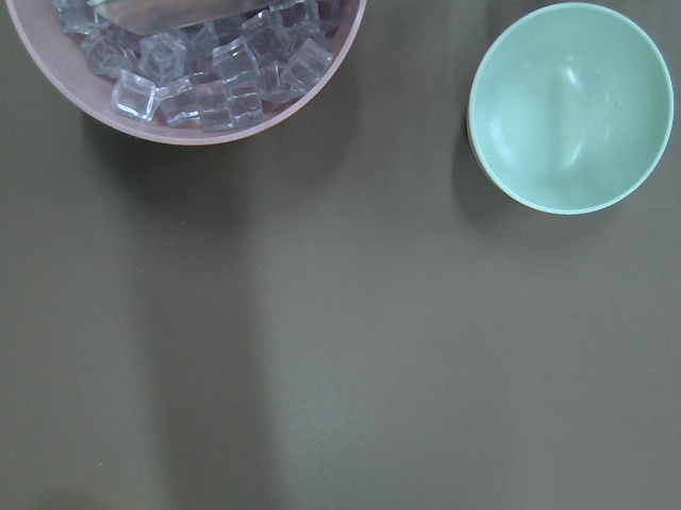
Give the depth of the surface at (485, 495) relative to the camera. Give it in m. The depth is 0.398 meters.
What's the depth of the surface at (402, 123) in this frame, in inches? The depth is 14.5 inches.
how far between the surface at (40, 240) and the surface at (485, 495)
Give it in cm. About 40.0 centimeters apart.
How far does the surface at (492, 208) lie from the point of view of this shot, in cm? Roughly 37.7 centimeters.
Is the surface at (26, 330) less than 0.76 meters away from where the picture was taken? Yes
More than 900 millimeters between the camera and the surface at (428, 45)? No
